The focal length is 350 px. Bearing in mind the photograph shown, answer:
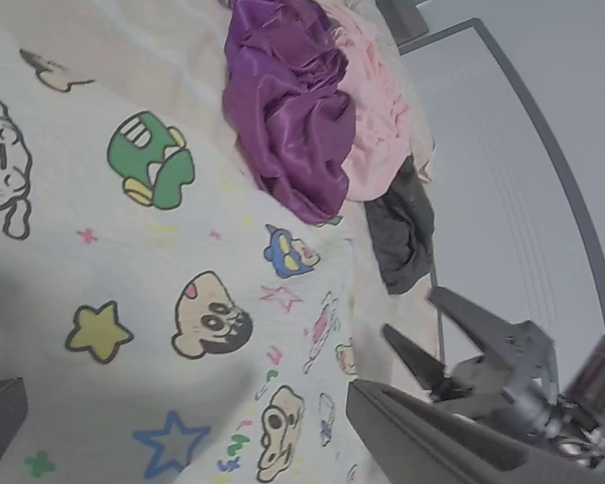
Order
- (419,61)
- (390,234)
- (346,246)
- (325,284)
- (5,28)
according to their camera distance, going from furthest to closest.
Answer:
(419,61) > (390,234) > (346,246) > (325,284) > (5,28)

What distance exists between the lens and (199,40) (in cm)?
23.9

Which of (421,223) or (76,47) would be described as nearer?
(76,47)

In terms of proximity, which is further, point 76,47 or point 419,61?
point 419,61

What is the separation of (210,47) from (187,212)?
0.551 ft

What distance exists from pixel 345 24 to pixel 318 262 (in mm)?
413

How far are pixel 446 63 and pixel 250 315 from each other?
1406mm

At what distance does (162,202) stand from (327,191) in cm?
15.3

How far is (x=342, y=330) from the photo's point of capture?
0.864 feet

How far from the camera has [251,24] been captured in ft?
1.033

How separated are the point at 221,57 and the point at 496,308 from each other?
2.834ft

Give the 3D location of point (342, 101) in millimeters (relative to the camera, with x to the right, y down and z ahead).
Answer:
(43, -132, 332)

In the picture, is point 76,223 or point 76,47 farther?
point 76,47

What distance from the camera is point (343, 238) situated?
304 mm

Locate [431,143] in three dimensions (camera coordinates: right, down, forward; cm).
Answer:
(40.4, -29.1, 107.8)

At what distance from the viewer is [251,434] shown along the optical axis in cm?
14.1

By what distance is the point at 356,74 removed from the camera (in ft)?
1.327

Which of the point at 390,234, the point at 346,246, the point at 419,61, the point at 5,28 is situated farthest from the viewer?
the point at 419,61

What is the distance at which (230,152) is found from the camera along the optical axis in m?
0.242

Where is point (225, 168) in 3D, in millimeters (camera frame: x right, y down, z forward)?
(-44, -43, 199)

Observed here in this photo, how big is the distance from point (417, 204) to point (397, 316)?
186 mm

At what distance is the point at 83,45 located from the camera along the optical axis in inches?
5.52

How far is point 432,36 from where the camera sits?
133.9 centimetres
